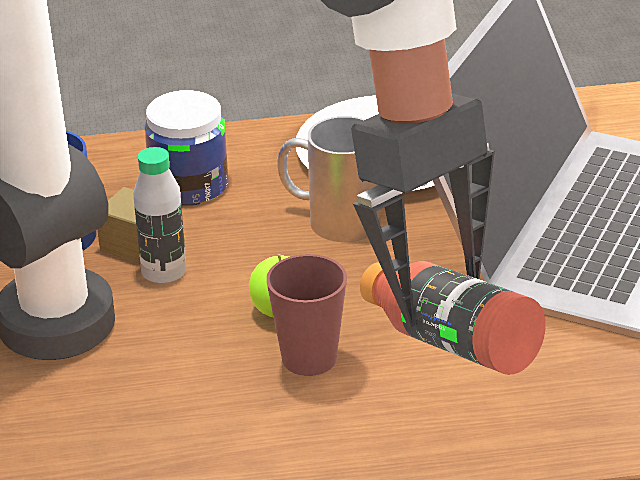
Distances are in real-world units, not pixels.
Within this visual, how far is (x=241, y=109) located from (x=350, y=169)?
6.044ft

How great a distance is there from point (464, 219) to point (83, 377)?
548mm

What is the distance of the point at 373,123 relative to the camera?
3.567 ft

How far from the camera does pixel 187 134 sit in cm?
174.5

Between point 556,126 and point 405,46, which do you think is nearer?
point 405,46

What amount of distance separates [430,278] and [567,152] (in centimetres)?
71.9

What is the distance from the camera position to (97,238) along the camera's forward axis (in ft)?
5.750

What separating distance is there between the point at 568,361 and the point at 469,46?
1.105 ft

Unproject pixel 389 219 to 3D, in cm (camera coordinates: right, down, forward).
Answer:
(4.6, -1.4, 111.1)

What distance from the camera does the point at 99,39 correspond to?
377.1 centimetres

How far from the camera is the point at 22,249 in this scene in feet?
4.948

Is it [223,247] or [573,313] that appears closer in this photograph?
[573,313]

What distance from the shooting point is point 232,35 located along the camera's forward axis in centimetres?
377.3

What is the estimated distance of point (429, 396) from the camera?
1.535 metres

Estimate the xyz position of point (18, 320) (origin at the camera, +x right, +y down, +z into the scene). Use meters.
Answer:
(-0.285, 0.076, 1.584)

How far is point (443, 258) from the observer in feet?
5.609

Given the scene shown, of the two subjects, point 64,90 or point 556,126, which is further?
point 64,90
